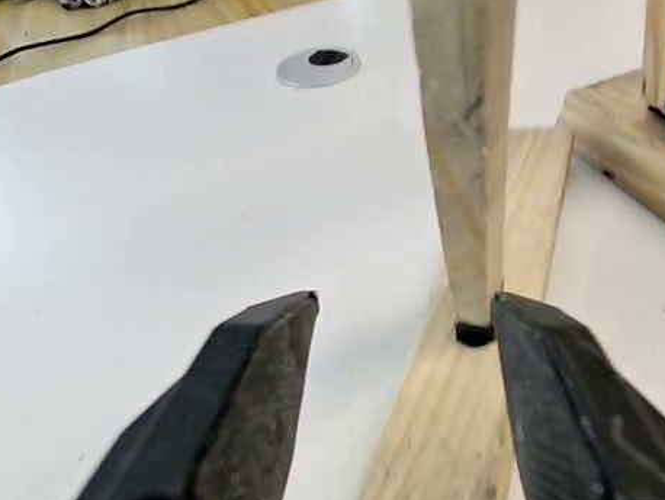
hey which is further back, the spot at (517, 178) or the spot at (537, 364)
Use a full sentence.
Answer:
Depth comparison of the spot at (517, 178) and the spot at (537, 364): the farther is the spot at (517, 178).
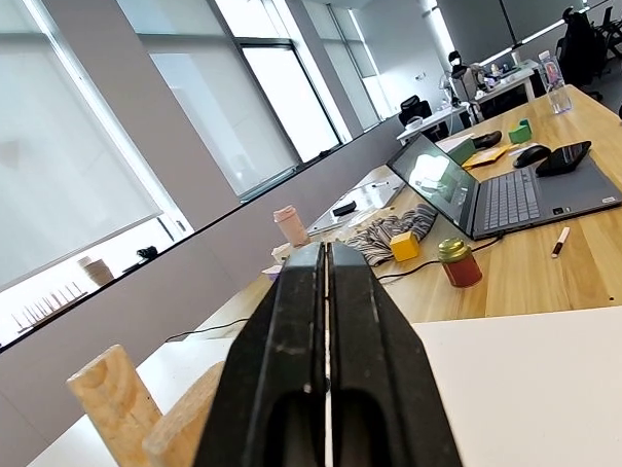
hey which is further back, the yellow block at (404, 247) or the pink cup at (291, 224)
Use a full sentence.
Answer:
Depth comparison of the yellow block at (404, 247) and the pink cup at (291, 224): the farther is the pink cup.
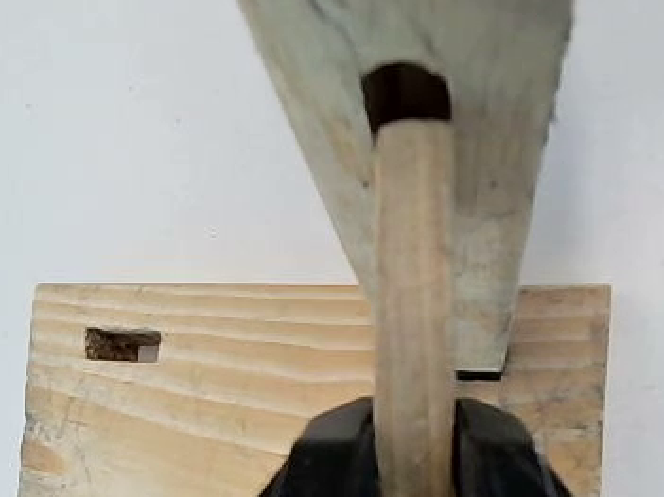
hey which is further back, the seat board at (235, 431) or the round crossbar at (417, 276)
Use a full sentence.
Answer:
Depth comparison of the seat board at (235, 431) and the round crossbar at (417, 276): the farther is the seat board.
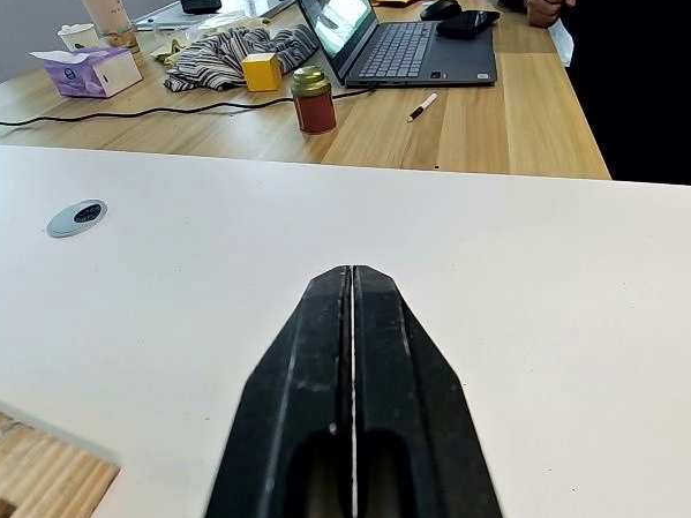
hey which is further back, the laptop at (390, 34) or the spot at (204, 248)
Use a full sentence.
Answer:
Depth comparison of the laptop at (390, 34) and the spot at (204, 248): the farther is the laptop at (390, 34).
